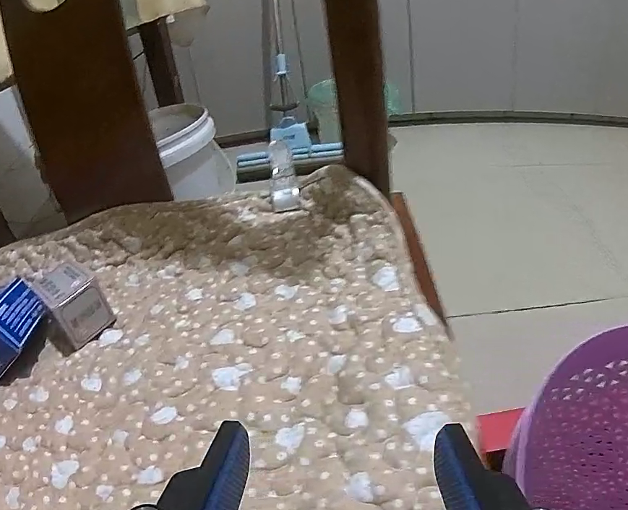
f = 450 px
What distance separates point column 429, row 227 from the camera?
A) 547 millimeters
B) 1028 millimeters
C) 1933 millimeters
B)
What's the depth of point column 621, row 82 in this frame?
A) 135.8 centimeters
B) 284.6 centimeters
A)
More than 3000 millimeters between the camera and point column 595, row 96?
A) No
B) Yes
A)
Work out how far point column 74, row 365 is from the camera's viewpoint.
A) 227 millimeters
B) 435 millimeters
A)
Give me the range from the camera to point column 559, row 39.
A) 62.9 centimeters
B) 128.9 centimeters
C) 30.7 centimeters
B)
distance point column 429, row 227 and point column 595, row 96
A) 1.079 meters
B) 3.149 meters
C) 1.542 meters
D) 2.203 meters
A)
